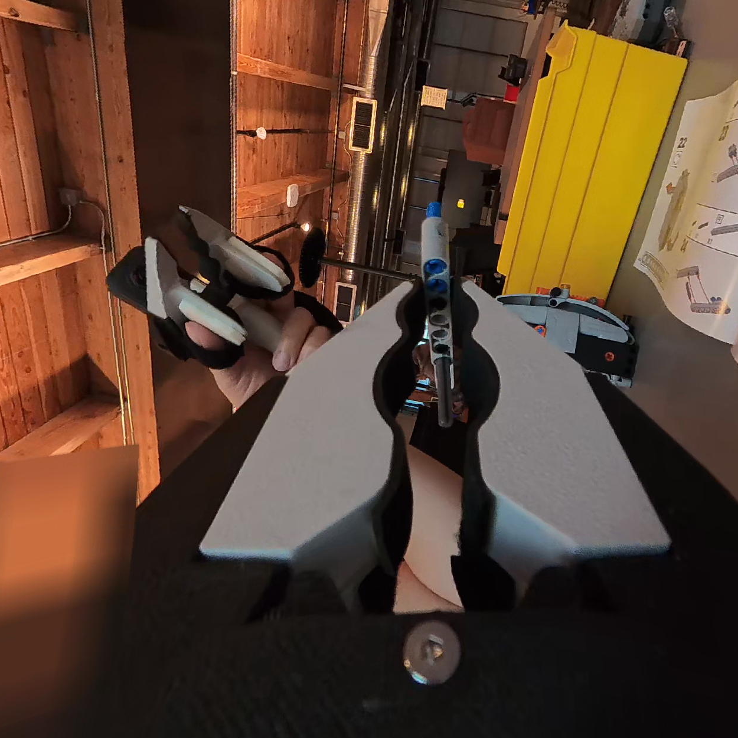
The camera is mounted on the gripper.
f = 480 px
From the camera, how far is the grey beam at (436, 244)? [cm] -> 13 cm
Taking the spot at pixel (361, 554) as the reference, how far behind it is the table at (734, 461) in depth? [cm] -> 12 cm
Between the spot at pixel (640, 202) and the spot at pixel (230, 333), what's closest to the camera? -> the spot at pixel (230, 333)
What distance separates the spot at pixel (686, 138) from the camera? [cm] -> 29 cm
How far away does the spot at pixel (410, 568) sit from the point where this was shot? [cm] -> 42 cm
